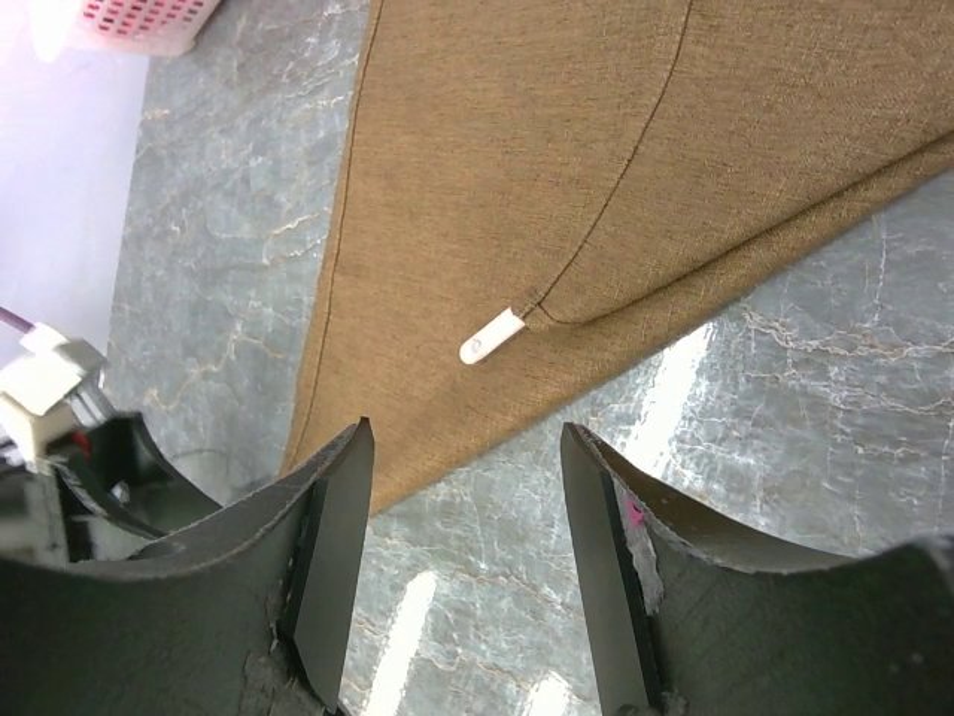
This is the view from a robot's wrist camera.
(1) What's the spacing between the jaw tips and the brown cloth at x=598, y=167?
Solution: 6.4 inches
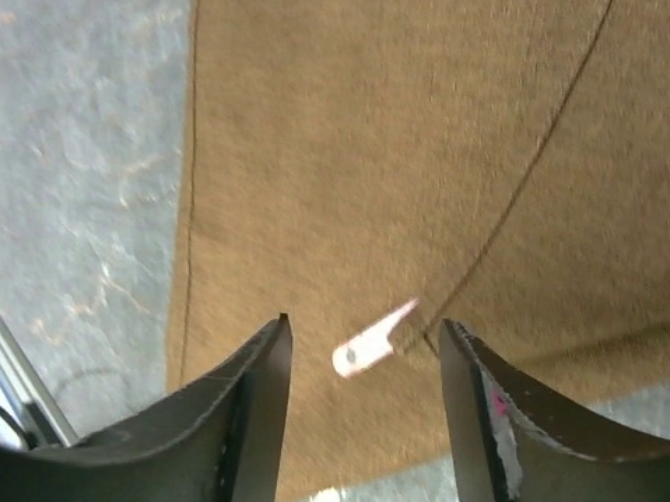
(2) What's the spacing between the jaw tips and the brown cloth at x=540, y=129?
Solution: 3.1 inches
